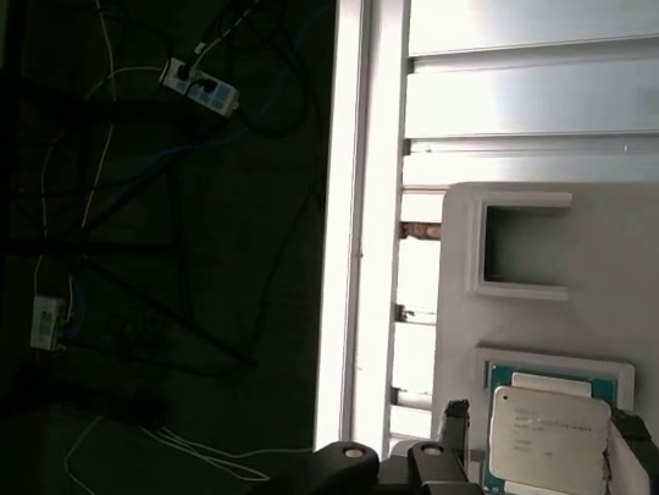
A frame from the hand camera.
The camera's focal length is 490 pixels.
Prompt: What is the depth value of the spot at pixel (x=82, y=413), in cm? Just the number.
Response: 134.1

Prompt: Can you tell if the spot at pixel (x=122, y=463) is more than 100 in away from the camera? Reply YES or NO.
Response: NO.

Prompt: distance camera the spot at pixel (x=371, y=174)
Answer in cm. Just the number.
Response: 21.9

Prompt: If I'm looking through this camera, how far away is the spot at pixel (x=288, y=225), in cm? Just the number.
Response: 110.2

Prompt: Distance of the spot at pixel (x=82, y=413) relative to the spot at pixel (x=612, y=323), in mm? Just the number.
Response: 1481

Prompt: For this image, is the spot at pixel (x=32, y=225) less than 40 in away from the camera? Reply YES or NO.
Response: NO.

